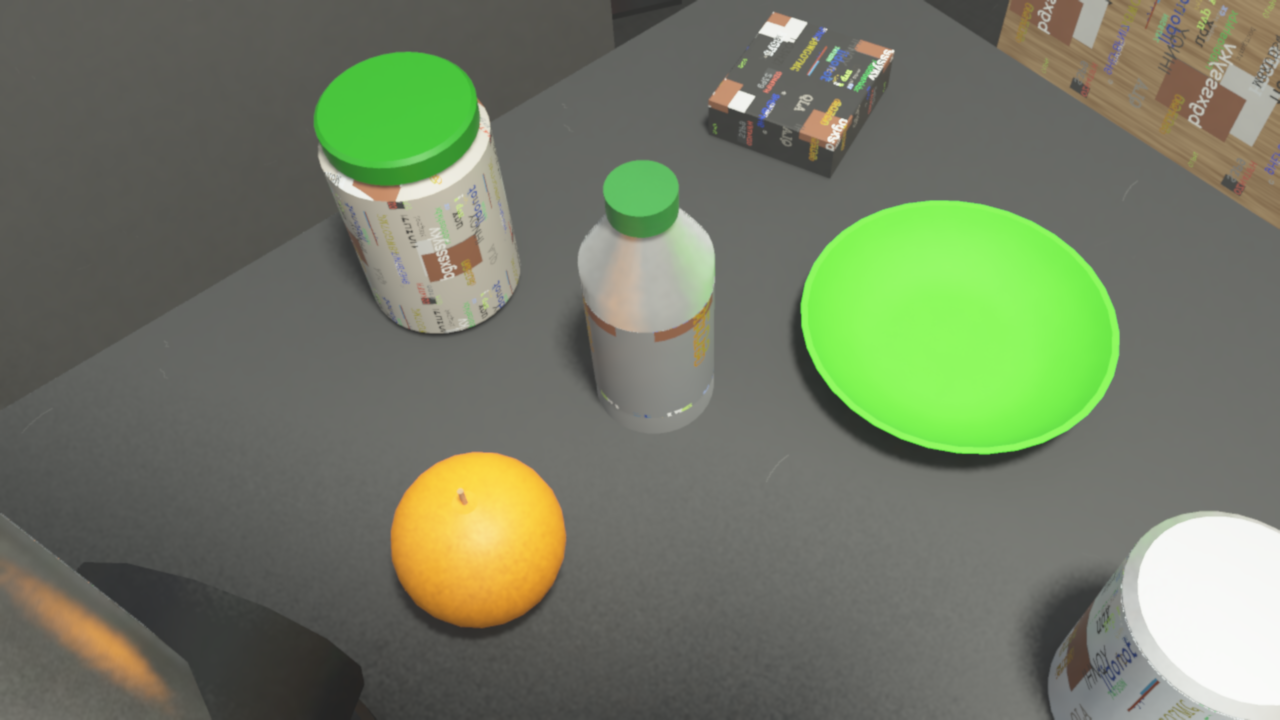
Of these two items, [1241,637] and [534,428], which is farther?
[534,428]

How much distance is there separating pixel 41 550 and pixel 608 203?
0.240 metres

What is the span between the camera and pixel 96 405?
579 millimetres

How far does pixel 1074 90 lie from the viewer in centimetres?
104.0

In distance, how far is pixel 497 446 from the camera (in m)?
0.553

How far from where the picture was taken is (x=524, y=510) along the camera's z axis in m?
0.463

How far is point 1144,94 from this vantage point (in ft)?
3.214

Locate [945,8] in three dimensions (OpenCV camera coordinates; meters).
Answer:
(0.501, -0.576, 1.850)

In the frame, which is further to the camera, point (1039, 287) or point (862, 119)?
point (862, 119)

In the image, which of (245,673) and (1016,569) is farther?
(1016,569)

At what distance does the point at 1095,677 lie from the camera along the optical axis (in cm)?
41.4

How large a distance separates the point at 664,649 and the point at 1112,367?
24.5 cm

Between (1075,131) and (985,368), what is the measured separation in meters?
0.182

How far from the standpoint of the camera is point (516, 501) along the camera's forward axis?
464 millimetres

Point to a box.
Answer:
(800, 94)

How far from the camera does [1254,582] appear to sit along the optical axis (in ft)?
1.252

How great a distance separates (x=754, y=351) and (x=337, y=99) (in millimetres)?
235

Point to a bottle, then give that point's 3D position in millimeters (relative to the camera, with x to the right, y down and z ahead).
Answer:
[649, 302], at (4, -24, 467)

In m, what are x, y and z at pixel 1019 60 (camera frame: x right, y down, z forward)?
(0.361, -0.285, 1.073)
